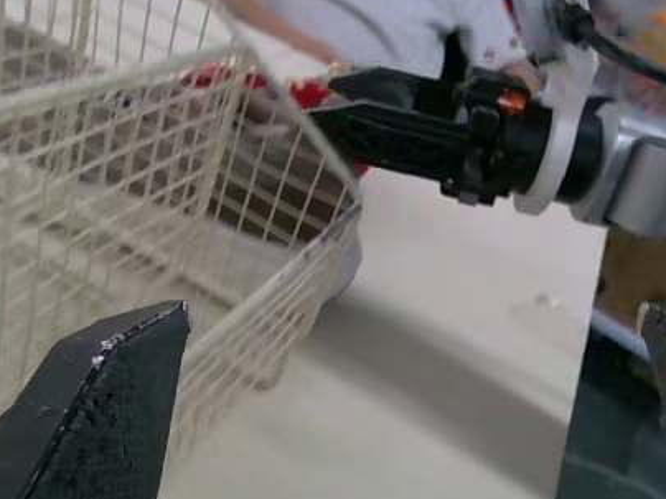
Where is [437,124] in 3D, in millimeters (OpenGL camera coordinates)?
(47, 57, -296)

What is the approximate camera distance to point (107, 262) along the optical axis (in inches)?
13.11

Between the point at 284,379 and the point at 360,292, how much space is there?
100 mm

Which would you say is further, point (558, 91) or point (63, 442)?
point (558, 91)

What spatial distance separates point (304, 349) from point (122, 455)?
269 mm

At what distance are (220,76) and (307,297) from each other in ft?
0.317

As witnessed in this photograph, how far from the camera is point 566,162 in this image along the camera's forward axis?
30.4 cm

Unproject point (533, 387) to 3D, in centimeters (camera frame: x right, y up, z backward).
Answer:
(12.0, -8.2, -38.3)

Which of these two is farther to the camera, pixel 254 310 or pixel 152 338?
pixel 254 310

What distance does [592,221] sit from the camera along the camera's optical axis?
330mm

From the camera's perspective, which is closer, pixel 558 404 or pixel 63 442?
pixel 63 442

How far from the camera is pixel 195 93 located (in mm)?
270

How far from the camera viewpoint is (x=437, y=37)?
1.187 m

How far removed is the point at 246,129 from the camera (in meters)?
0.272

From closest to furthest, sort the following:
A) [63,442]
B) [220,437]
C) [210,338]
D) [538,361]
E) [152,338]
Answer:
[63,442], [152,338], [210,338], [220,437], [538,361]

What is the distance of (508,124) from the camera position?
11.88 inches

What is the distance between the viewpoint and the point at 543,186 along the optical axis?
1.019ft

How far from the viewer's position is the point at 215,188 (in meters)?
0.302

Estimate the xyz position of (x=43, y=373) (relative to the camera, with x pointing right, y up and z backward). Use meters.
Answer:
(-0.032, -0.013, -0.071)

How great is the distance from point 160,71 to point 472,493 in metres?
0.228

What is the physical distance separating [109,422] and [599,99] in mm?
306

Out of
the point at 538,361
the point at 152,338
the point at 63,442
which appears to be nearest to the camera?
the point at 63,442

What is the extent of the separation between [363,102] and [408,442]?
0.163 meters
